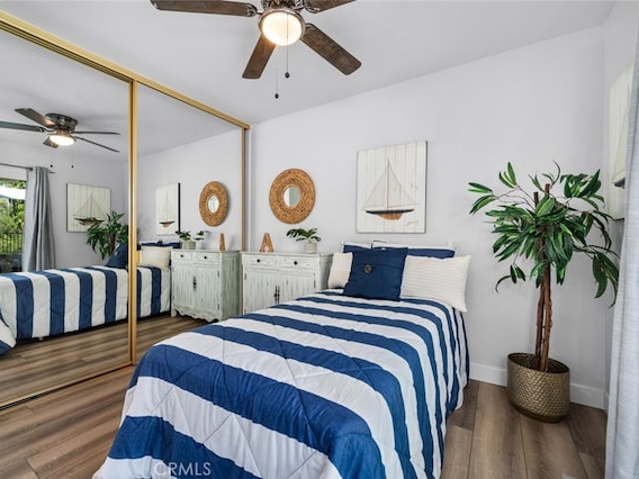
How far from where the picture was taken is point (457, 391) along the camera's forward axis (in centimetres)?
203

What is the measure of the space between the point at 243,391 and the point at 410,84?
2871 millimetres

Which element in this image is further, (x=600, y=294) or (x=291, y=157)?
(x=291, y=157)

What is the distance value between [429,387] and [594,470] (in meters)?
0.96

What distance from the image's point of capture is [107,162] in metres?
2.52

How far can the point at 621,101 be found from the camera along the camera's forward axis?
1.78 meters

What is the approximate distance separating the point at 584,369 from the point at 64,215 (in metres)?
3.96

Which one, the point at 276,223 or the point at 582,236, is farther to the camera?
the point at 276,223

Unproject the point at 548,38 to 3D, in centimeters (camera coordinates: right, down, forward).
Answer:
(168, -148, 230)

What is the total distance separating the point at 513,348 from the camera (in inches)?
94.5

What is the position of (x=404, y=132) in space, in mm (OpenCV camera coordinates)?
(786, -1003, 2874)

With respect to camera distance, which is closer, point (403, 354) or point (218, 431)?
point (218, 431)

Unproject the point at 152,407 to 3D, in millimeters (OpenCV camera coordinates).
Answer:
(-704, 706, 1258)

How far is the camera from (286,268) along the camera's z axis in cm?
314

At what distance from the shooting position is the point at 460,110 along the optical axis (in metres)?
2.61

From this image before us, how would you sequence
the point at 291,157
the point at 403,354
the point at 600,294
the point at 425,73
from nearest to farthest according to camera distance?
1. the point at 403,354
2. the point at 600,294
3. the point at 425,73
4. the point at 291,157

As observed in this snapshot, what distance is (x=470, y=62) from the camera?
8.47ft

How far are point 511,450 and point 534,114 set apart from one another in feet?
7.39

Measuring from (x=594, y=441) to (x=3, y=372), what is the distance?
3.73 m

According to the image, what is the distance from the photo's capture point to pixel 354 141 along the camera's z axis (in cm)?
315

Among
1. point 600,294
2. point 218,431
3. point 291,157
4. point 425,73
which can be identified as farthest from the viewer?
point 291,157

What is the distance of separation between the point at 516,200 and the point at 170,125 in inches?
133

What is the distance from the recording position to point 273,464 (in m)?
0.95
